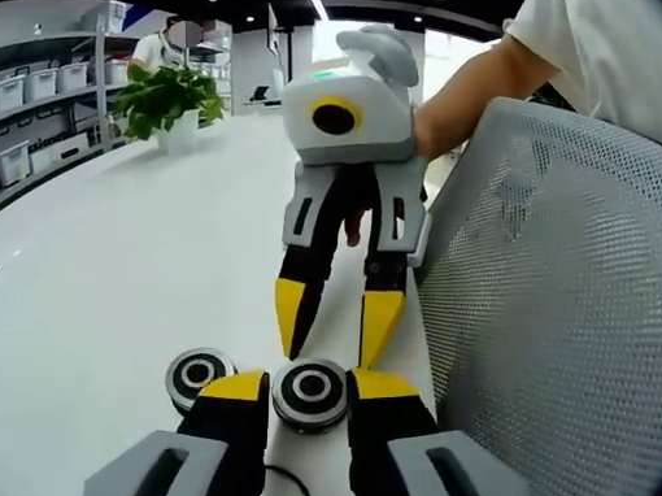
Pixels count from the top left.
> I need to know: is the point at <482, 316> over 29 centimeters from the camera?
no
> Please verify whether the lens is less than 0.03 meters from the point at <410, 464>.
no
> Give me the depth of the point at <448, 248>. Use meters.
around 0.239 meters
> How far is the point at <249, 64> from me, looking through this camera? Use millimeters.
around 4045 millimeters
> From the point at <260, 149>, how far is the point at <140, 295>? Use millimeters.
around 561 millimeters
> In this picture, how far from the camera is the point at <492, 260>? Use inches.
around 7.2 inches
